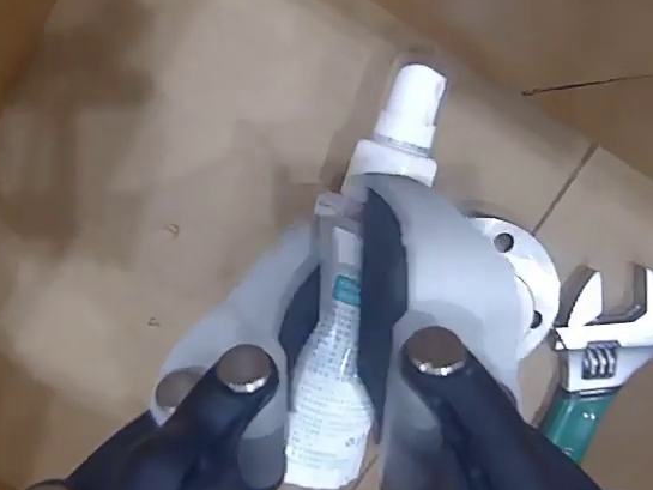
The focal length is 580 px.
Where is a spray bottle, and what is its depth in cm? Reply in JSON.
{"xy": [330, 421], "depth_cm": 16.2}
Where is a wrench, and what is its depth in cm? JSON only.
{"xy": [602, 346], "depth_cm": 19.8}
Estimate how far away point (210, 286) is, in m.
0.203
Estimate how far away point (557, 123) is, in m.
0.195
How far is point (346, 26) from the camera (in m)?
0.188
